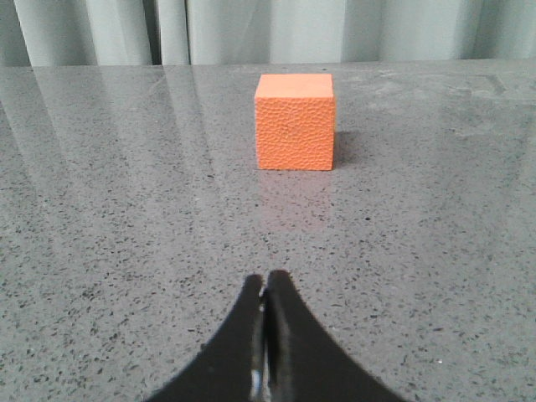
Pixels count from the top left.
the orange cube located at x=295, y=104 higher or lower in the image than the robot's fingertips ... higher
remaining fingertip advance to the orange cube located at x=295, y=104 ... 8.0 inches
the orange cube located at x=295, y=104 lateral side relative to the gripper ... right
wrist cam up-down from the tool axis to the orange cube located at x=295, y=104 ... 1.0 inches up
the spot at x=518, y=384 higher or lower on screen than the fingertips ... lower
